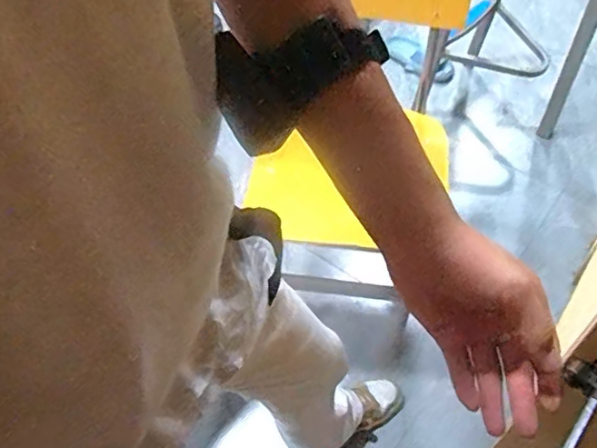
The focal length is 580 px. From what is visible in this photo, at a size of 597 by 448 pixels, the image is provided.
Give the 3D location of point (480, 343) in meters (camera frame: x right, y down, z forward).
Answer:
(0.123, 0.081, 0.377)

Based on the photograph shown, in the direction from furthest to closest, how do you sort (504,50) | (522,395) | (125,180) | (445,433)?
1. (504,50)
2. (445,433)
3. (522,395)
4. (125,180)

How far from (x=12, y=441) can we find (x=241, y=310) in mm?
243

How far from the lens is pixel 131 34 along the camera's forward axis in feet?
0.743

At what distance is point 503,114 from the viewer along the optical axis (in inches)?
68.29

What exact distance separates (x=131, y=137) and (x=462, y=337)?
247 millimetres

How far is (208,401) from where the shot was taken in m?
0.482

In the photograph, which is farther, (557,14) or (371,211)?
(557,14)

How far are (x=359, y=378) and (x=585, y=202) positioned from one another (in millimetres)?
834

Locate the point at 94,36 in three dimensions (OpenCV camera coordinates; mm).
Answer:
(-69, -64, 213)

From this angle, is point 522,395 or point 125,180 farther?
point 522,395

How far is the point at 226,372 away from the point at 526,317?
27.2 cm

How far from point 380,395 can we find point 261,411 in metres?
0.258

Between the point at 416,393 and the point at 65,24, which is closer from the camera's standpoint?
the point at 65,24

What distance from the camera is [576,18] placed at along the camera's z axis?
6.344ft

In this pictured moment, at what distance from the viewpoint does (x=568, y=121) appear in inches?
66.45

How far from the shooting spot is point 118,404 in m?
0.298

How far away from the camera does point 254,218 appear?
530 millimetres

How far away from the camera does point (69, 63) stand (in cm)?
20.9

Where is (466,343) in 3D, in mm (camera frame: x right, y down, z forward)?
(114, 80, 379)

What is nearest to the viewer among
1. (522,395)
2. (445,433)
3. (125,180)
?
(125,180)

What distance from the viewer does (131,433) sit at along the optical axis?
1.023 ft

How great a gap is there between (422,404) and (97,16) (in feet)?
3.775
